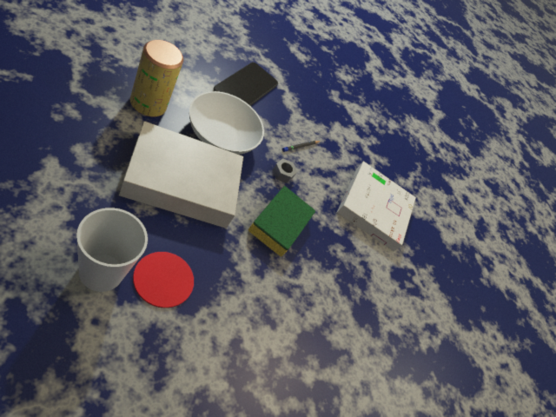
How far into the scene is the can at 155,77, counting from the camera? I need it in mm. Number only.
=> 766
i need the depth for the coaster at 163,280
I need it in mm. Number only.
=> 675
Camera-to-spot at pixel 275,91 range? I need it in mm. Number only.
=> 1039
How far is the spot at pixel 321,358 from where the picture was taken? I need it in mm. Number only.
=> 720
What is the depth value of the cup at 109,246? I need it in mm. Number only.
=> 645
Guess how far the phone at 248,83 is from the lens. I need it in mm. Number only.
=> 999
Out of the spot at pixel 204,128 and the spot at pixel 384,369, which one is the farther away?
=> spot at pixel 204,128
